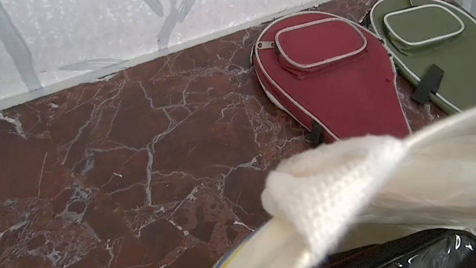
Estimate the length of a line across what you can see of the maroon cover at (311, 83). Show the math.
Actual size ≈ 19.2 cm
Edges: (267, 95), (392, 64)
Size in the image = √((392 - 267)² + (95 - 64)²) = 129 px
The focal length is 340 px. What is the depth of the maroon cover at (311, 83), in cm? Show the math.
Distance from the camera = focal length · actual size / size in the image = 340 · 19.2 / 129 = 50.6 cm
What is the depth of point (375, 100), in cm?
47.2
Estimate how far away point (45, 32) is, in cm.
45.5
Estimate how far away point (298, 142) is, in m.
0.475
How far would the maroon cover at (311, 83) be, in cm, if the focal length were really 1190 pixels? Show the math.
Distance from the camera = focal length · actual size / size in the image = 1190 · 19.2 / 129 = 177.1 cm
